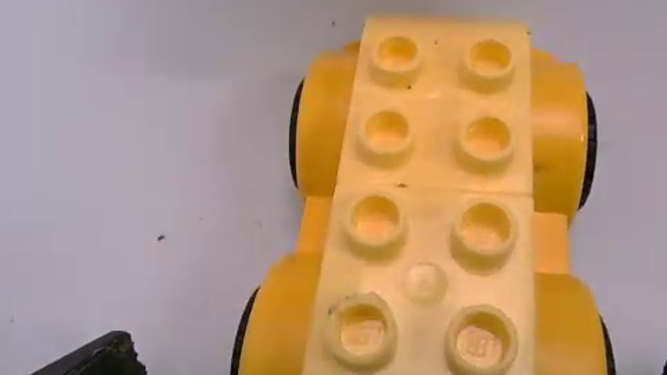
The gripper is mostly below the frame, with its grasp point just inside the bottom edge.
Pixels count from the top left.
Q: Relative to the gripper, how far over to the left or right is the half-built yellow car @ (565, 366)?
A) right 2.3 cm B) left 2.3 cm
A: A) right 2.3 cm
